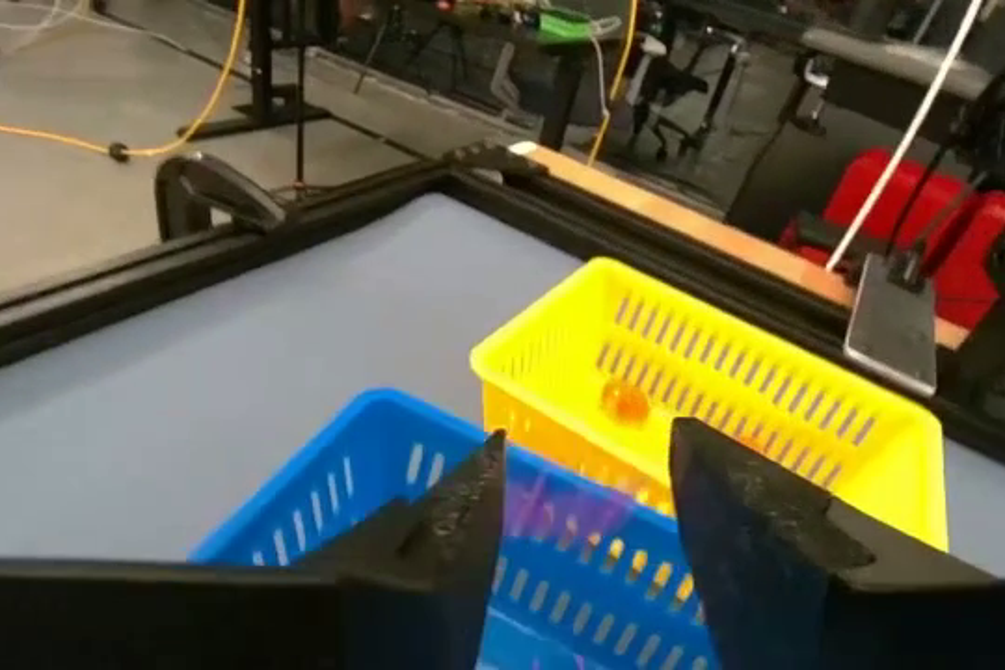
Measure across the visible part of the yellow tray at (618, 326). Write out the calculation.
Physical size ≈ 15.3 cm
Edges: (507, 324), (946, 532)
Size in the image = sqrt((946 - 507)^2 + (532 - 324)^2) = 486 px
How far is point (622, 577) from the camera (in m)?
0.17
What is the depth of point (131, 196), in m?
1.89
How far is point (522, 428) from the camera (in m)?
0.20
